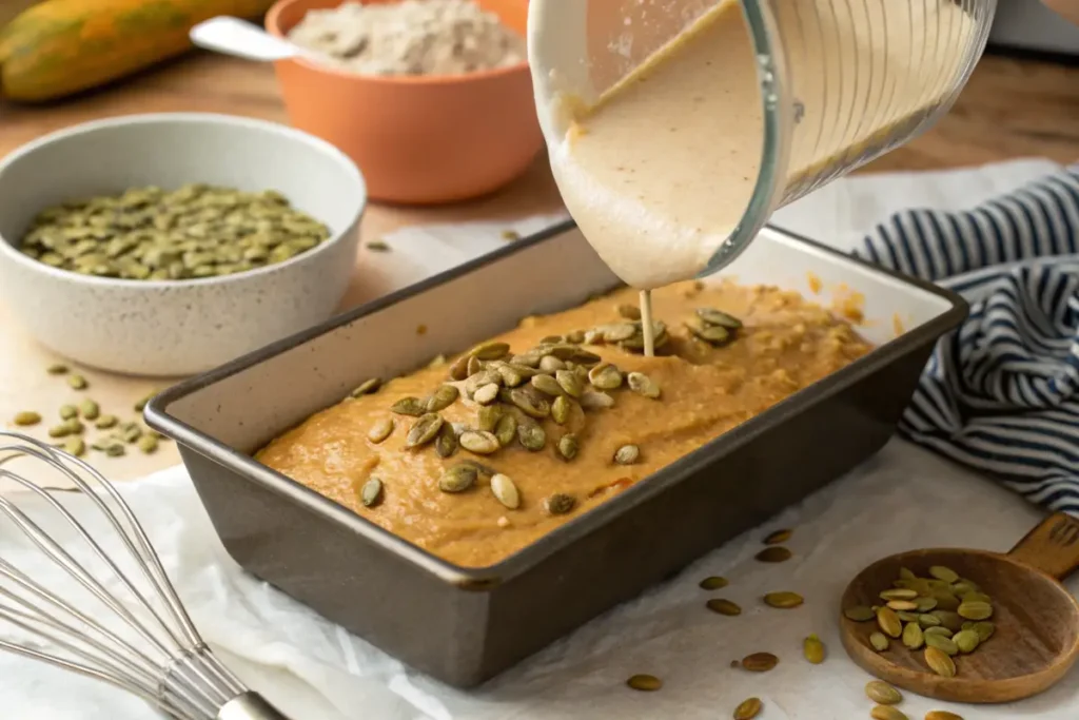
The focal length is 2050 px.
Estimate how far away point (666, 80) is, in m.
0.666
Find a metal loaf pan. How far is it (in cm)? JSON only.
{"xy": [592, 541], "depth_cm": 64.1}
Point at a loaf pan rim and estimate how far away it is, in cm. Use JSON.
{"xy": [585, 519], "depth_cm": 62.9}
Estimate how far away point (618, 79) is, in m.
0.687
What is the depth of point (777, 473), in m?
0.714
